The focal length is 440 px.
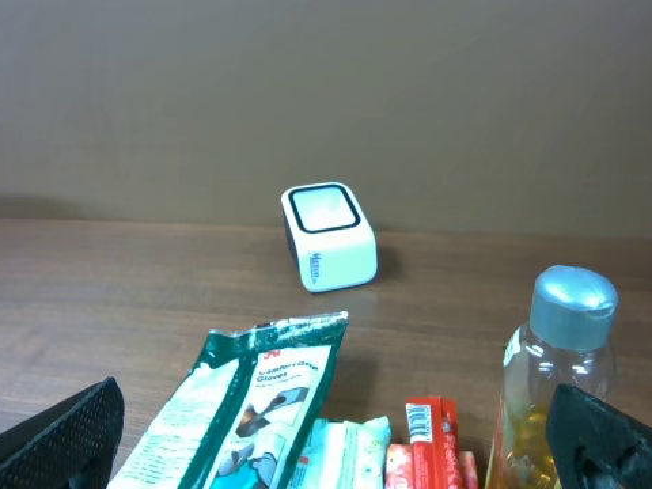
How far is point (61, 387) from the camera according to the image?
0.379 metres

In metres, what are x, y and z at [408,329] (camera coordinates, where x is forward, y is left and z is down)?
(0.422, -0.079, 0.081)

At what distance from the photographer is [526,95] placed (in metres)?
0.516

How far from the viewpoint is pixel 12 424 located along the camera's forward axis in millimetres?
344

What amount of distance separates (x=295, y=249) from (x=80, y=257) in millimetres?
327

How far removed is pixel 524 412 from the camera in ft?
0.627

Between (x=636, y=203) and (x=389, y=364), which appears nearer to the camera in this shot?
(x=389, y=364)

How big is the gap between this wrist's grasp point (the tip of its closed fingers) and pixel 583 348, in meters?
0.130

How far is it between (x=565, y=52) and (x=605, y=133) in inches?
4.31

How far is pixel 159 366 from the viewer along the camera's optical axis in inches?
15.63

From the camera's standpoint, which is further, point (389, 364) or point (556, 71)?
point (556, 71)

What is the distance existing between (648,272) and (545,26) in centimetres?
30.1

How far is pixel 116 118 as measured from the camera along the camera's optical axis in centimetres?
64.7

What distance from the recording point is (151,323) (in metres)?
0.457

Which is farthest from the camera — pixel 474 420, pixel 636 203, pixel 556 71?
pixel 636 203

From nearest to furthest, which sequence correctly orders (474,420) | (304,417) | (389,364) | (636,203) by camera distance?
(304,417) → (474,420) → (389,364) → (636,203)

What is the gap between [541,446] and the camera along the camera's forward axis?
0.633ft

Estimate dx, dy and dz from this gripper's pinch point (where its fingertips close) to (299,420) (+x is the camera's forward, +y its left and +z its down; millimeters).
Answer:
(183, 18, 76)

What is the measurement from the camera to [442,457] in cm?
25.5

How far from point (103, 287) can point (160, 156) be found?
0.734 ft

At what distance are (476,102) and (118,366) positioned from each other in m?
0.485

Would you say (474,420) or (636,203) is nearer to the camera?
(474,420)

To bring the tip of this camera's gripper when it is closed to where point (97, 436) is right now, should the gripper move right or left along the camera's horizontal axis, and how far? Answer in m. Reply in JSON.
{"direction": "left", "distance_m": 0.046}

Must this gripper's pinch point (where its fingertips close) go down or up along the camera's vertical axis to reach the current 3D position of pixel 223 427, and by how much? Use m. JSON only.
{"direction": "down", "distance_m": 0.092}

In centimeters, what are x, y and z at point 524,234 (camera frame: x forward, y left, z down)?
(59.3, -27.1, -1.4)

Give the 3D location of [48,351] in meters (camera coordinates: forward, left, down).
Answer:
(0.424, 0.266, 0.102)

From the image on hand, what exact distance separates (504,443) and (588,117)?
454 mm
